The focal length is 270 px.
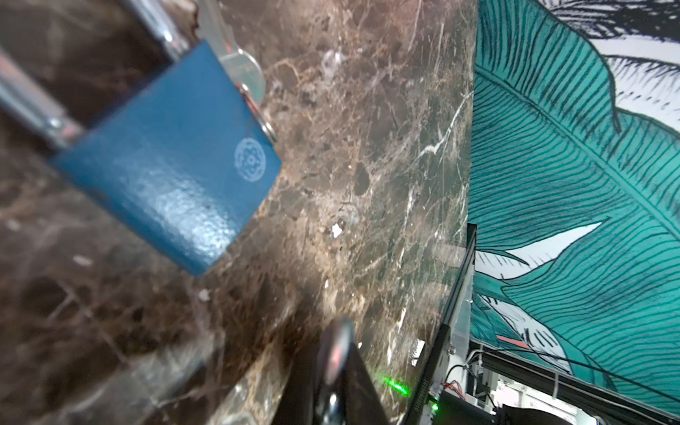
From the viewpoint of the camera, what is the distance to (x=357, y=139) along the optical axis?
0.135m

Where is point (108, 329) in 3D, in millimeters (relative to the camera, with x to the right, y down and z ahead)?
(-52, 24, 59)

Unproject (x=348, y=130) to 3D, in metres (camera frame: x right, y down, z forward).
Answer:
(0.003, -0.036, 0.127)

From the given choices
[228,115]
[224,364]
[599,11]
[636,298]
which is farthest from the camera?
[636,298]

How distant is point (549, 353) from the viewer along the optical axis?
1.828 feet

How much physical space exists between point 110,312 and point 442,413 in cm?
31.3

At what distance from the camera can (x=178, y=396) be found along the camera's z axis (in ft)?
0.248

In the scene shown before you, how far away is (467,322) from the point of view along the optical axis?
1.843ft

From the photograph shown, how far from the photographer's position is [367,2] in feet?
0.413

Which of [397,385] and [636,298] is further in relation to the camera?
[636,298]

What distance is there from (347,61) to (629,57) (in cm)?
39.8

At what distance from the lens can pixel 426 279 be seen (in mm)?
280

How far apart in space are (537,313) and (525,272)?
0.085 meters

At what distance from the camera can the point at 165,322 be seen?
0.069m

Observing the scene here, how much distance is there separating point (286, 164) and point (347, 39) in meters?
0.062

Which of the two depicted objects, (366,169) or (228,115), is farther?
(366,169)

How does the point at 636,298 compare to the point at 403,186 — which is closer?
the point at 403,186

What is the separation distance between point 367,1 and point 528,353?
685mm

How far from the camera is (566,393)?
555 mm

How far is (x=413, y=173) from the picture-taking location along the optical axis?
0.210m

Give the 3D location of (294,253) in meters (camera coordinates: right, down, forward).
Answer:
(-0.018, 0.015, 0.108)

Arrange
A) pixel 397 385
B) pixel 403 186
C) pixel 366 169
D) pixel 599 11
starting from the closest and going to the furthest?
pixel 366 169 → pixel 403 186 → pixel 397 385 → pixel 599 11

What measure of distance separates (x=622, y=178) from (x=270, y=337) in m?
0.486
